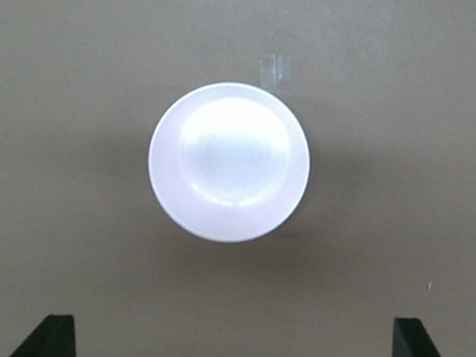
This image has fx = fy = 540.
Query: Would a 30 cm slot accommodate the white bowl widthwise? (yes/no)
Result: yes
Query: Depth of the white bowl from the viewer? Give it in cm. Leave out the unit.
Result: 44.3
